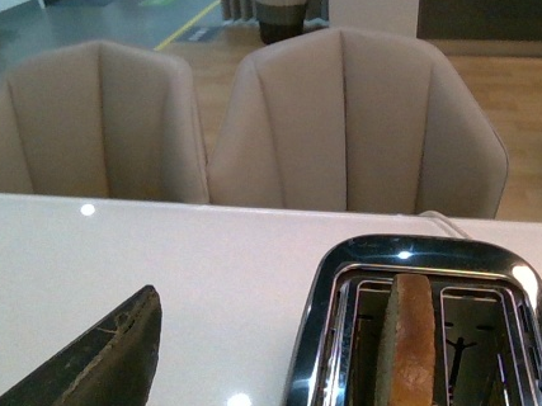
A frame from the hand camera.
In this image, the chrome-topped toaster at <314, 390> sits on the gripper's left.
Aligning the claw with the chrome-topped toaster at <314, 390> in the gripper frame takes 1 cm to the left and 15 cm down.
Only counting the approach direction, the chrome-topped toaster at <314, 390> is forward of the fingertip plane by 10 cm.
